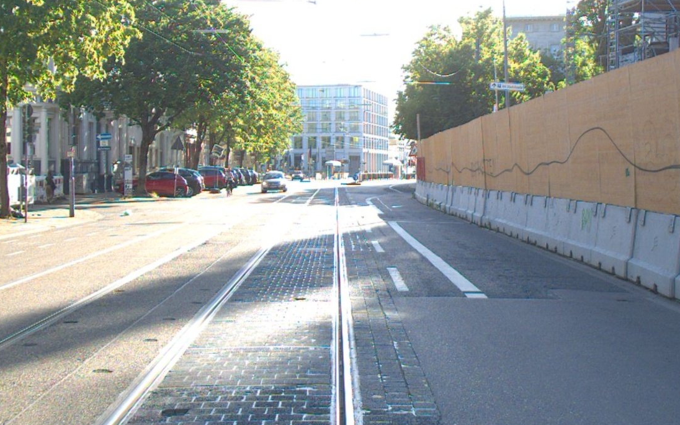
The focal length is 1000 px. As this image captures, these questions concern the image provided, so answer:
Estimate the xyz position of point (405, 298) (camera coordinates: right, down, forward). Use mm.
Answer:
(781, 972, 11950)

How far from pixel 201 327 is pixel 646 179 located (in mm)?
7382

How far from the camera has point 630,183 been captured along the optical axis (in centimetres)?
1502

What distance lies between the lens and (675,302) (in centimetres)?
1239

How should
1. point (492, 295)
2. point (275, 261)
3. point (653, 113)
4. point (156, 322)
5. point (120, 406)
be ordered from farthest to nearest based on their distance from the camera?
point (275, 261), point (653, 113), point (492, 295), point (156, 322), point (120, 406)

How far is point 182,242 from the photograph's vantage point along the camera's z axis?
21.4m

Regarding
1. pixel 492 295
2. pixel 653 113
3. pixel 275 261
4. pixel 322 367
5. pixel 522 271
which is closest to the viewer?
pixel 322 367

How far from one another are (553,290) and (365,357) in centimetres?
555

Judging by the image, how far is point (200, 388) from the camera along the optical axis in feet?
23.8

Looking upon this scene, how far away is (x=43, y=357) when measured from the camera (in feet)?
27.4

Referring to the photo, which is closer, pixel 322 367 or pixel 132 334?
pixel 322 367

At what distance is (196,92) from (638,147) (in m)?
45.1

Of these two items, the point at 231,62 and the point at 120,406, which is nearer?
the point at 120,406

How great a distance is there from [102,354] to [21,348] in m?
0.89

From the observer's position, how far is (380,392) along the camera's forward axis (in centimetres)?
697

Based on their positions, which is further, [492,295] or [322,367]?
[492,295]

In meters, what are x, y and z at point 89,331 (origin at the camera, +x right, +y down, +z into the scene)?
(-2.40, 1.08, 9.70)

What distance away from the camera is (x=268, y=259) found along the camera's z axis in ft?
57.1

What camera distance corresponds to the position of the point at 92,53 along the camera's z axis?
30.6 meters

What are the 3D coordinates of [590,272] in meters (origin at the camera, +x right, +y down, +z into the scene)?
(3.87, 0.89, 15.45)

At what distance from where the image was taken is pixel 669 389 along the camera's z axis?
7.40m

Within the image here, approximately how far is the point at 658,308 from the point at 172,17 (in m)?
41.3

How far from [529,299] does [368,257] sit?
5.76m
